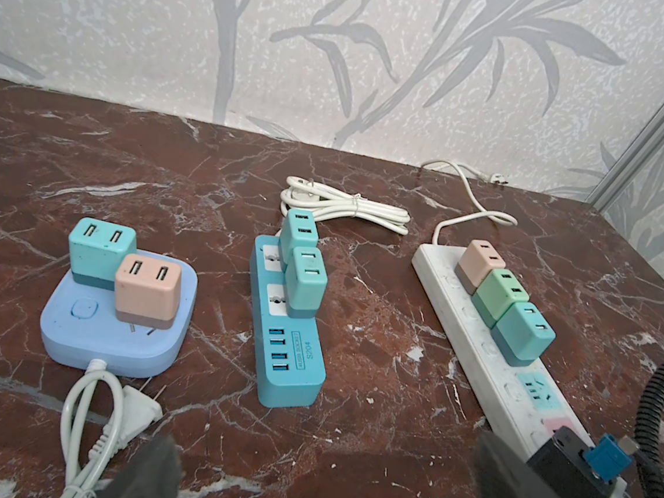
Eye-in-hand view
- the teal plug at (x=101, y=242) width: 0.038 m
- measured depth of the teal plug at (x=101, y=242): 0.286 m
